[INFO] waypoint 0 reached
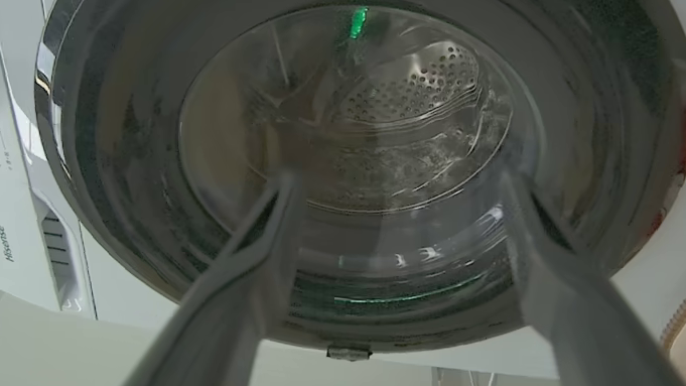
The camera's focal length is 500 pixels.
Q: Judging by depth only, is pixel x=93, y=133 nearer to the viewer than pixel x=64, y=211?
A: yes
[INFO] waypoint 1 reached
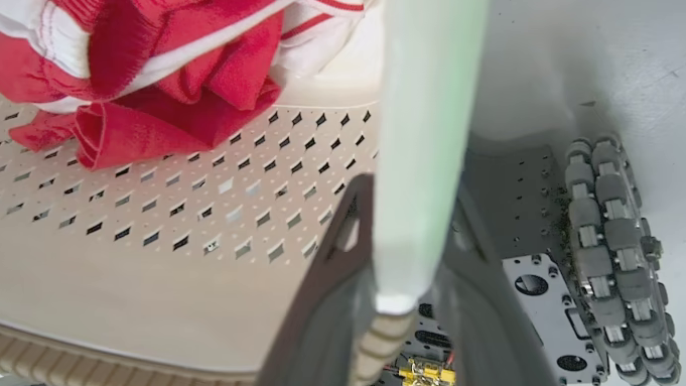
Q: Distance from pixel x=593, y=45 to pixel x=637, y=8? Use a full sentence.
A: The vector from pixel x=637, y=8 to pixel x=593, y=45 has a length of 4.3 cm.
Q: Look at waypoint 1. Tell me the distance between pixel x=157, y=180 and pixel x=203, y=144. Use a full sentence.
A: In the real scene, pixel x=157, y=180 and pixel x=203, y=144 are separated by 2.4 cm, point to point.
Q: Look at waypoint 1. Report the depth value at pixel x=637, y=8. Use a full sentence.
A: The range from the camera to pixel x=637, y=8 is 35.9 cm.
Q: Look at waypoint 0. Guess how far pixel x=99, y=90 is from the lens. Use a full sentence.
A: The camera is separated from pixel x=99, y=90 by 35.0 cm.
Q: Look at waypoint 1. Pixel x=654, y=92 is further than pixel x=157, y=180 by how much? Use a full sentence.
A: Along the optical axis, pixel x=654, y=92 lies beyond pixel x=157, y=180 by 17.6 cm.
